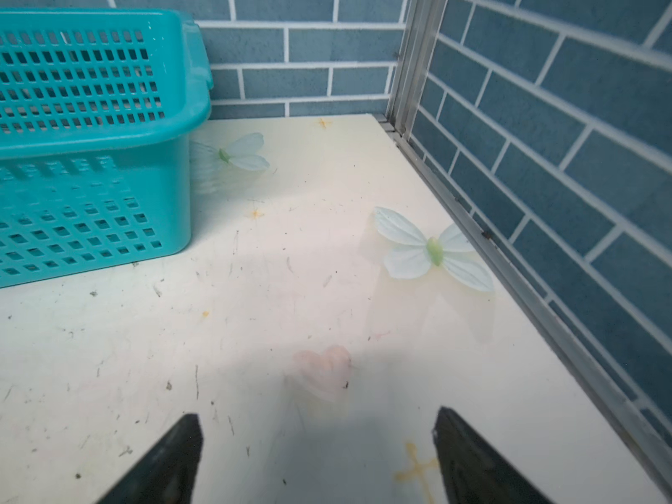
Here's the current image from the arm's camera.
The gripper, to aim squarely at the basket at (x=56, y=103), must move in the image up.
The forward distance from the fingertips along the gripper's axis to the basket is 28.2 centimeters.
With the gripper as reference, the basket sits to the left.
